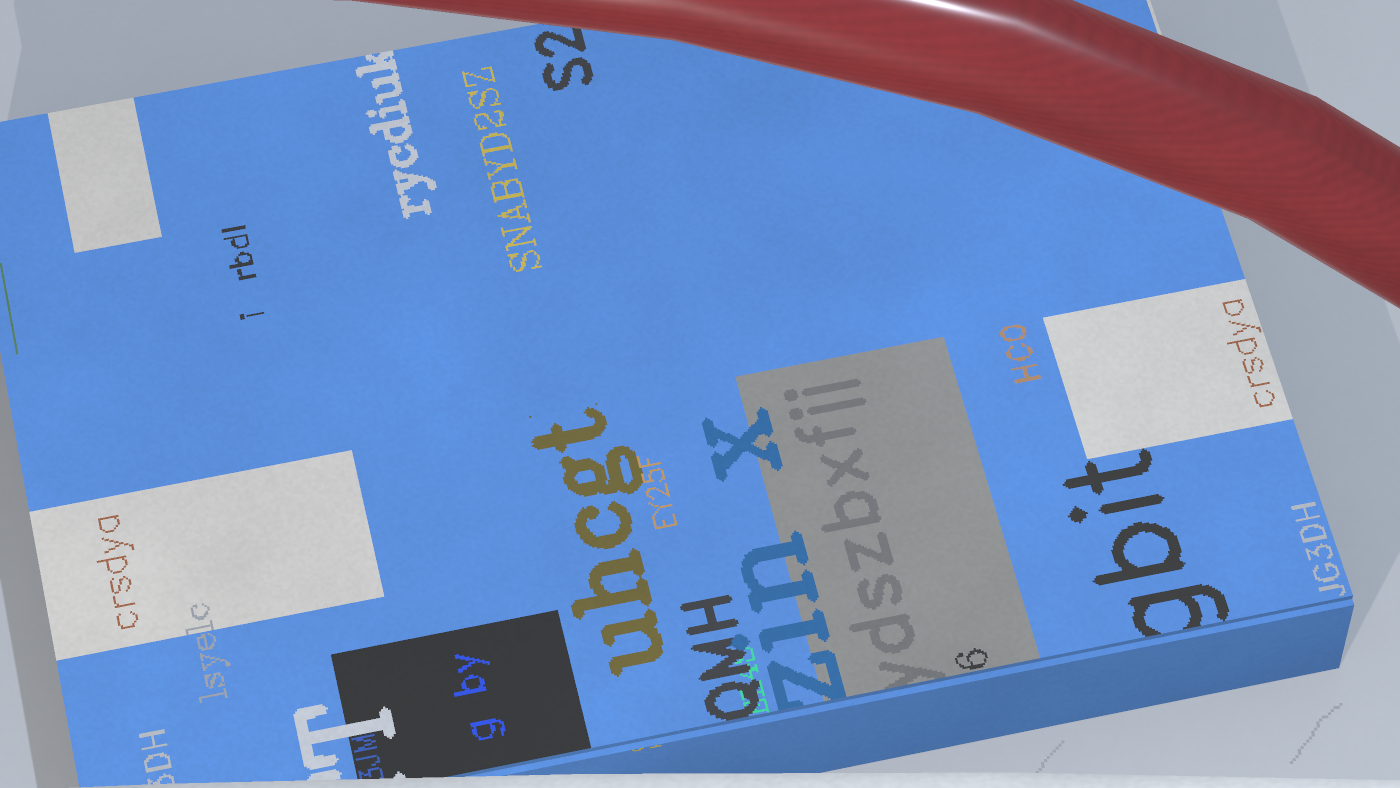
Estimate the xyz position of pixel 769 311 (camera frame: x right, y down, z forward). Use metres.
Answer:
(0.010, -0.012, 0.712)

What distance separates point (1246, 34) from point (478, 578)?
0.524 ft

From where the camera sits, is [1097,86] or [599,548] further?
[599,548]

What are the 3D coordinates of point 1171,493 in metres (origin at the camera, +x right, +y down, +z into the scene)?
(0.067, 0.014, 0.696)

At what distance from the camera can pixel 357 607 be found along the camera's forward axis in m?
0.686

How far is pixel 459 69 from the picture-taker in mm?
734

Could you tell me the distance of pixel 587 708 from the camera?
0.678 m

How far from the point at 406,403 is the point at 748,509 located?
52 mm

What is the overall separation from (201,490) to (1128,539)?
0.131 meters

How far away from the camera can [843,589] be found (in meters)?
0.688

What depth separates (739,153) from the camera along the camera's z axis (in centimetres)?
72.7

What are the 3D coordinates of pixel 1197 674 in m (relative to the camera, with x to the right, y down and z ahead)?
(0.070, 0.040, 0.696)

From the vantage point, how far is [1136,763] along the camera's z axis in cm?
69.6

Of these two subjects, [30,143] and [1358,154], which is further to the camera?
[30,143]

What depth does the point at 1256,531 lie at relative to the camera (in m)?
0.693

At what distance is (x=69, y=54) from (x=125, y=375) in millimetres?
75

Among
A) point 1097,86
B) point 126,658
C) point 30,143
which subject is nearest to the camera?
point 1097,86

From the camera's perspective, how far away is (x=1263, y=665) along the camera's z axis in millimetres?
698

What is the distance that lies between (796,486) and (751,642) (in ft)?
0.085

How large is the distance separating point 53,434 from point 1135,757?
0.526 feet

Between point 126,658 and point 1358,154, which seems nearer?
point 1358,154

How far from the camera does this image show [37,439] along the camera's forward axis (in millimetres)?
700

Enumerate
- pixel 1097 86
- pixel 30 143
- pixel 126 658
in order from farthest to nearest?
1. pixel 30 143
2. pixel 126 658
3. pixel 1097 86
